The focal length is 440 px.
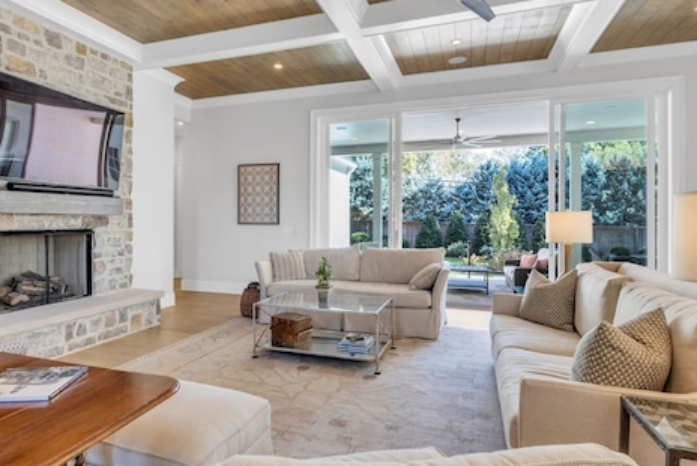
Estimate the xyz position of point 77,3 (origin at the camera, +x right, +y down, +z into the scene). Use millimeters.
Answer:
(-2427, -2050, 3612)

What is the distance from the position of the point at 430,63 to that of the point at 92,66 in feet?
12.7

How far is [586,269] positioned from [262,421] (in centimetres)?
271

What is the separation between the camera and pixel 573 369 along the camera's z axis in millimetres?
1936

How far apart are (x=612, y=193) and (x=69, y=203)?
19.4ft

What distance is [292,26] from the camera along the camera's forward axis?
405cm

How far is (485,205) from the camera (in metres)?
9.59

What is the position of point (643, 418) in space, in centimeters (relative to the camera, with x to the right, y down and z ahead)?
(94, 60, 153)

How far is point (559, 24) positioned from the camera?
14.6 feet

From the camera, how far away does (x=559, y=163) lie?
5.51 meters

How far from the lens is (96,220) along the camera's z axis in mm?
4375

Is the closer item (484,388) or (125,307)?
(484,388)

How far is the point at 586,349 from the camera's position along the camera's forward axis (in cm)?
186

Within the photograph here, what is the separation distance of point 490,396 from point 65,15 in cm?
470

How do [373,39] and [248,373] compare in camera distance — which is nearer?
[248,373]

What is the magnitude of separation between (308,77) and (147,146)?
229 cm

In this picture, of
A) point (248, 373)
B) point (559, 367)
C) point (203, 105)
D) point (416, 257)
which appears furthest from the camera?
point (203, 105)

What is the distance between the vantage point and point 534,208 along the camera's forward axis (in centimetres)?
928

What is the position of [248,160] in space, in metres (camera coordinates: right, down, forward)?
(-1.56, -1.13, 6.59)

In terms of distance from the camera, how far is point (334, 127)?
636 cm

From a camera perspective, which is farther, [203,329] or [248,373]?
[203,329]

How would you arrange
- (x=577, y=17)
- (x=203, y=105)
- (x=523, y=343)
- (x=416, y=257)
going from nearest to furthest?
1. (x=523, y=343)
2. (x=577, y=17)
3. (x=416, y=257)
4. (x=203, y=105)

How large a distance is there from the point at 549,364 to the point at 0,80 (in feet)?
14.3
